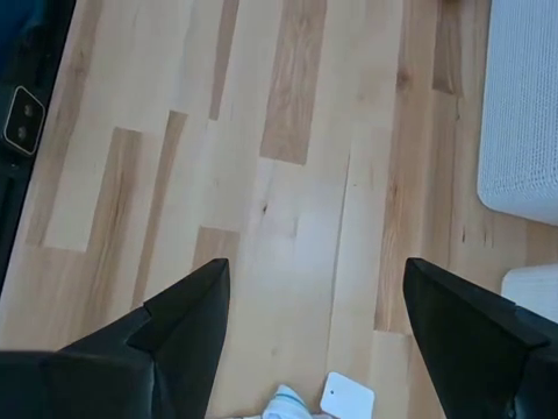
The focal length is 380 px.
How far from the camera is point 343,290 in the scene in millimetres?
362

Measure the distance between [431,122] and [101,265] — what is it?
363mm

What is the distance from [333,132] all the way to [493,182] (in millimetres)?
171

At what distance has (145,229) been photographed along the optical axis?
1.086 feet

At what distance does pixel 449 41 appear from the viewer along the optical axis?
0.43 meters

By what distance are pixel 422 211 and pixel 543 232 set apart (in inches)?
6.02

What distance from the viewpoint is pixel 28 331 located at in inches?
11.74

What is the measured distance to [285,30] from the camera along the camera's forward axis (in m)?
0.39

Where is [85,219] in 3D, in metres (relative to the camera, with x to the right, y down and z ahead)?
(-0.167, 0.009, 0.321)

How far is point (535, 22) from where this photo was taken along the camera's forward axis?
36.7 centimetres

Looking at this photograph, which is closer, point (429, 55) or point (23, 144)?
point (23, 144)

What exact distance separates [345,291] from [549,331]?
0.30m

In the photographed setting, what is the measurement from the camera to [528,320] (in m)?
0.07

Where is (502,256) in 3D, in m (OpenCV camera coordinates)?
(0.244, 0.051, 0.405)

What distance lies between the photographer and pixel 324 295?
0.36 m
